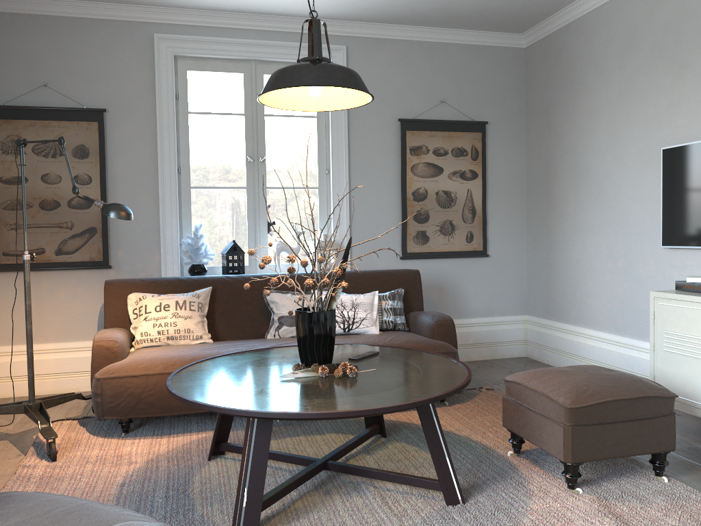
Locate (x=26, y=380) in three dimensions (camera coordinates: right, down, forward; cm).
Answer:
(-226, 85, 424)

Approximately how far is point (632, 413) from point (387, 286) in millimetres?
2069

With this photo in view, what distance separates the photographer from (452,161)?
501 centimetres

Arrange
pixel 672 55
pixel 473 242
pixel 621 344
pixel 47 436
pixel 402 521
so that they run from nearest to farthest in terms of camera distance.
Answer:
pixel 402 521
pixel 47 436
pixel 672 55
pixel 621 344
pixel 473 242

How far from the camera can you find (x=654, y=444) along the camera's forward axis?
2.51 metres

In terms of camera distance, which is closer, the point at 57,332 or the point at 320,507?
the point at 320,507

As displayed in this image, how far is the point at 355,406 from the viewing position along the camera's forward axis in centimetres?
210

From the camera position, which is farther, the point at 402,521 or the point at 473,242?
the point at 473,242

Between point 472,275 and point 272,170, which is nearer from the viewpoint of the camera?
point 272,170

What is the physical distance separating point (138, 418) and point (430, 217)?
8.81 ft

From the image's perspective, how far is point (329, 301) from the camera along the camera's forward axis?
2656mm

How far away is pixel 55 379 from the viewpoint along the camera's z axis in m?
4.29

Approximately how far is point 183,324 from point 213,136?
62.9 inches

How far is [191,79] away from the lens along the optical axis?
4538mm

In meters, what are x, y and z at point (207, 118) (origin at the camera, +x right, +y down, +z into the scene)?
(-1.08, -1.06, 4.58)

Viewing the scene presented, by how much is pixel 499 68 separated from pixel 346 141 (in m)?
1.51

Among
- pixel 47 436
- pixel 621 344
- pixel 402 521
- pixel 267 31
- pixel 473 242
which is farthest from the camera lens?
pixel 473 242

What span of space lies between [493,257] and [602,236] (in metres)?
1.05

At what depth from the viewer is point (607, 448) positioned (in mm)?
2452

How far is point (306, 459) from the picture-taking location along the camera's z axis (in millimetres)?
2704

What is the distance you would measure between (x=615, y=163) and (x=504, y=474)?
8.07 ft

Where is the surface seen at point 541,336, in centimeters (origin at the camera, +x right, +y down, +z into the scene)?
(158, 64, 502)

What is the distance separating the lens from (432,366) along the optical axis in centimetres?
271
